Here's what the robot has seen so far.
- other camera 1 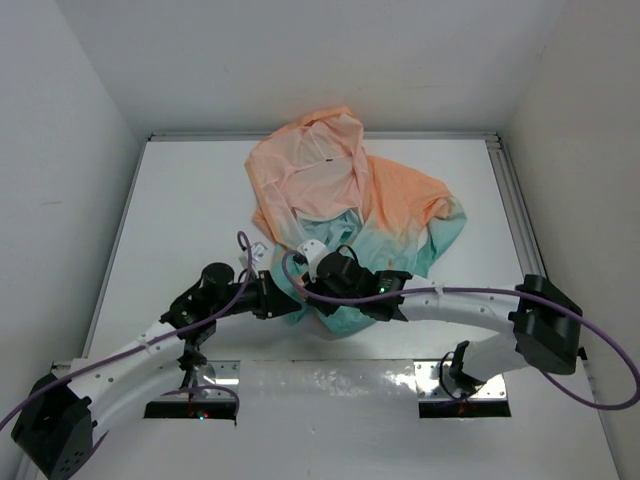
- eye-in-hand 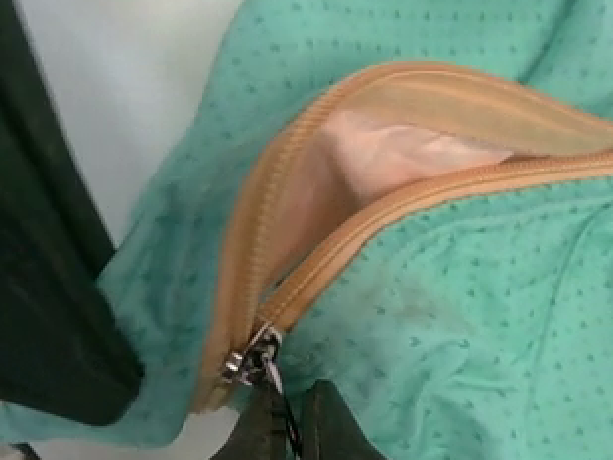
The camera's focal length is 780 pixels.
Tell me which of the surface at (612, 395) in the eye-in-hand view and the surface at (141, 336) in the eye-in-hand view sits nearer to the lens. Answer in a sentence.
The surface at (141, 336) in the eye-in-hand view sits closer.

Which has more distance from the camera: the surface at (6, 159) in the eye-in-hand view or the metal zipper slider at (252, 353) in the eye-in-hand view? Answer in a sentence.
The metal zipper slider at (252, 353) in the eye-in-hand view lies farther out.

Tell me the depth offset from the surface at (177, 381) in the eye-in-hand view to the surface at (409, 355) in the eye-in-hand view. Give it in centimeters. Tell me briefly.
Approximately 3.1 cm.

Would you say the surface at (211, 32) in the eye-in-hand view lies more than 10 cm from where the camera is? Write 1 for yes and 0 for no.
1

